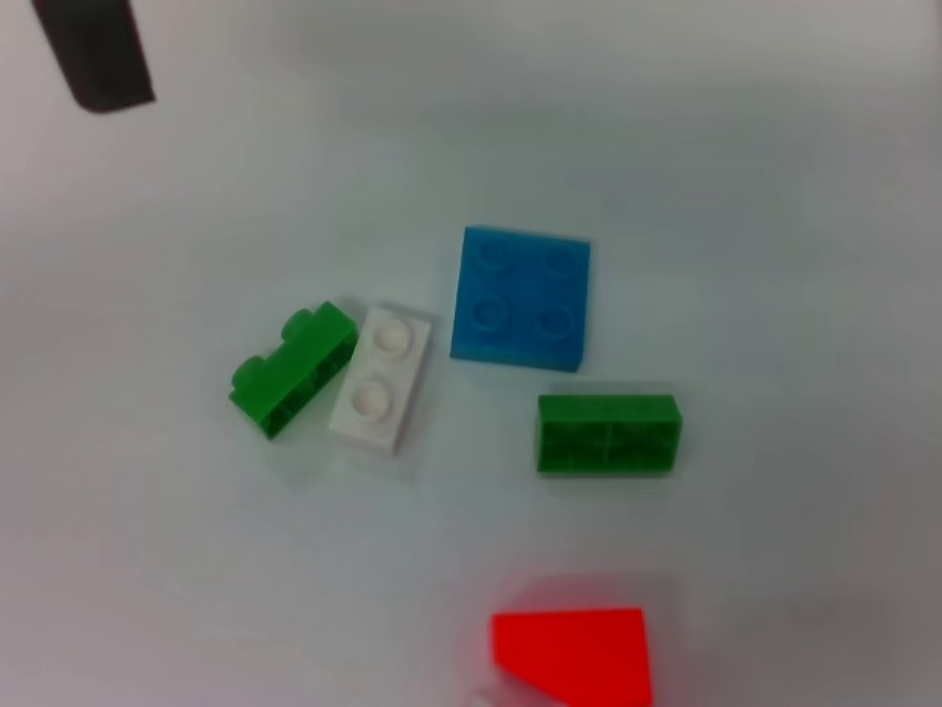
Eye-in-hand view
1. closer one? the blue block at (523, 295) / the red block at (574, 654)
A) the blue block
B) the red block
B
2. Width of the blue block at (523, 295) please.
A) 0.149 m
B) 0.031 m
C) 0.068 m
B
